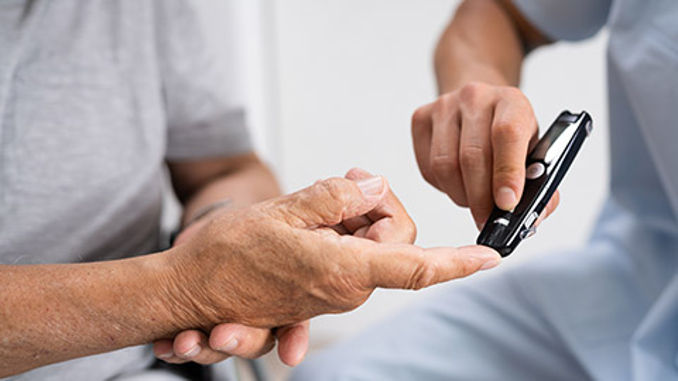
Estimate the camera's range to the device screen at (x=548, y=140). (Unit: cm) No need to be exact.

Approx. 53 centimetres

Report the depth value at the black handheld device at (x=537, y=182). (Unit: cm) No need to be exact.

Approx. 52 centimetres

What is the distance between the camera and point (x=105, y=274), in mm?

Approx. 508 millimetres

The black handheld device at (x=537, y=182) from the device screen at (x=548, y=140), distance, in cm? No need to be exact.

Approx. 3 centimetres

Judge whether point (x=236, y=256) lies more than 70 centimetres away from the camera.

No

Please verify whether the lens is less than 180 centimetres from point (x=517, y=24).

Yes

